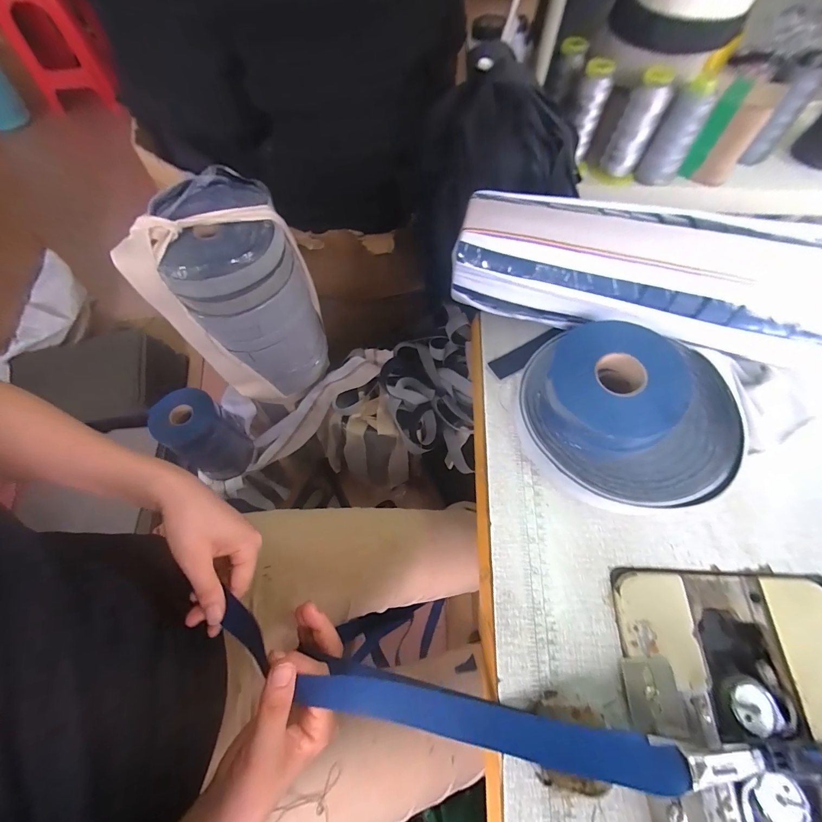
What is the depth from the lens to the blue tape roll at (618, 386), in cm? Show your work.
Edges: (546, 386), (692, 386)
Real size parallel to the image plane: about 13.0 cm
Size in pixels = 692 - 546 = 146 px
Focal length: about 360 px
Depth = focal length * real size / size in pixels = 360 * 13.0 / 146 = 32.1 cm
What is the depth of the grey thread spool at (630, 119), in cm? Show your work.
Edges: (660, 65), (600, 180)
Real size parallel to the image plane: about 17.5 cm
Size in pixels = sqrt((660 - 600)^2 + (180 - 65)^2) = 130 px
Depth = focal length * real size / size in pixels = 360 * 17.5 / 130 = 48.5 cm
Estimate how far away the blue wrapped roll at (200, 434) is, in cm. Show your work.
Edges: (160, 400), (244, 471)
Real size parallel to the image plane: about 21.9 cm
Size in pixels = sqrt((244 - 160)^2 + (471 - 400)^2) = 110 px
Depth = focal length * real size / size in pixels = 360 * 21.9 / 110 = 71.7 cm
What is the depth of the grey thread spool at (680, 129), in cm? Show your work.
Edges: (708, 75), (649, 185)
Real size parallel to the image plane: about 16.4 cm
Size in pixels = sqrt((708 - 649)^2 + (185 - 75)^2) = 125 px
Depth = focal length * real size / size in pixels = 360 * 16.4 / 125 = 47.2 cm
